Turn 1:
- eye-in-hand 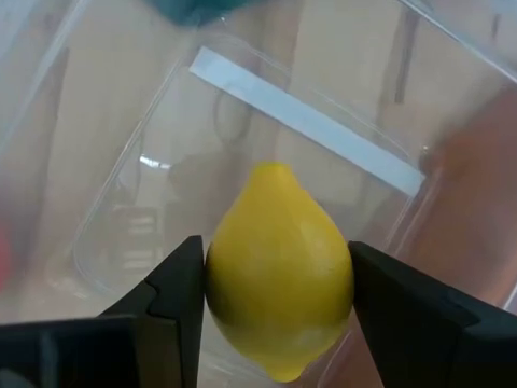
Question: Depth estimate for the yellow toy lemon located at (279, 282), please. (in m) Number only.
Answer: 0.085

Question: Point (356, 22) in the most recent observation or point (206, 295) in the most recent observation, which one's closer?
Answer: point (206, 295) in the most recent observation

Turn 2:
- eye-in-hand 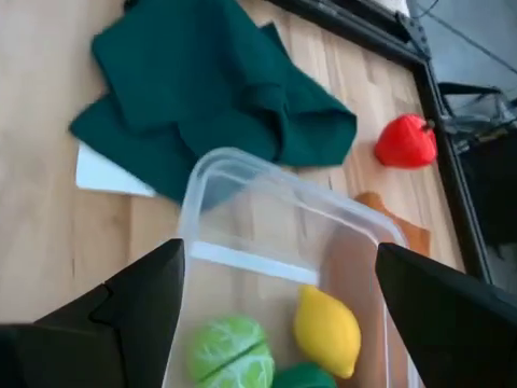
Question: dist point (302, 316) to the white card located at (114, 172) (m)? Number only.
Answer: 0.158

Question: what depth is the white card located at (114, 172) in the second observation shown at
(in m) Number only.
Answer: 0.224

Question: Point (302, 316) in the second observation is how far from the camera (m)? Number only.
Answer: 0.241

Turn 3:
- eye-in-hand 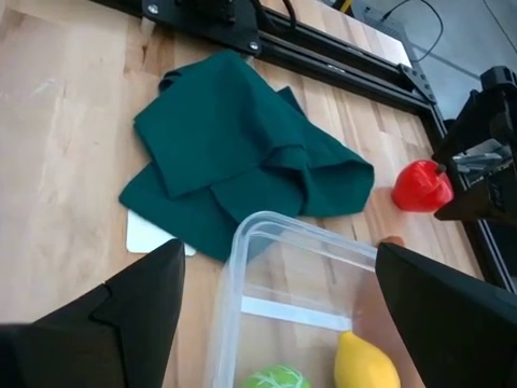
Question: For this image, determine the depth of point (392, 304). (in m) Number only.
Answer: 0.101

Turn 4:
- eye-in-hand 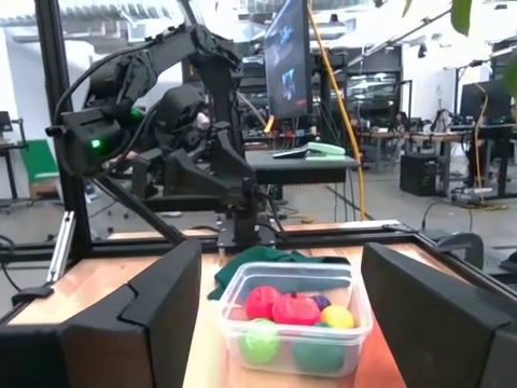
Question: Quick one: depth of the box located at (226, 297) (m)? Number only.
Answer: 0.418

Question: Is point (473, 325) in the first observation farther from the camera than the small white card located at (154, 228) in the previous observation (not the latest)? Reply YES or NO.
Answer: NO

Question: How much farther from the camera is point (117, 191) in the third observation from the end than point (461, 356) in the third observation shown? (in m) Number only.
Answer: 0.146

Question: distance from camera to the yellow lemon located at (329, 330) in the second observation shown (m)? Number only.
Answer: 0.230

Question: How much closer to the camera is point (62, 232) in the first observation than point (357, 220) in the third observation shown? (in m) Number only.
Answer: 0.223

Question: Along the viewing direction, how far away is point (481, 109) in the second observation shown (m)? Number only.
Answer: 2.780

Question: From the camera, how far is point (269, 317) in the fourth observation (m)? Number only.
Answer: 0.450

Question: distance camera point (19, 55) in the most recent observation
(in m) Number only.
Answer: 4.680

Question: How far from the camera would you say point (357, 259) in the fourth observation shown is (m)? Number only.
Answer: 0.692

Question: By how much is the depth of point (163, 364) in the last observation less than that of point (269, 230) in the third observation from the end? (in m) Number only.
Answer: 0.209

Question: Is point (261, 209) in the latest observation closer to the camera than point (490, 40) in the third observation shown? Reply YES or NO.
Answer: YES

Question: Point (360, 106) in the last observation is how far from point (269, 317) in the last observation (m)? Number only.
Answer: 5.284

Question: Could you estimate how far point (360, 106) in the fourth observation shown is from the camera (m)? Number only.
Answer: 5.302

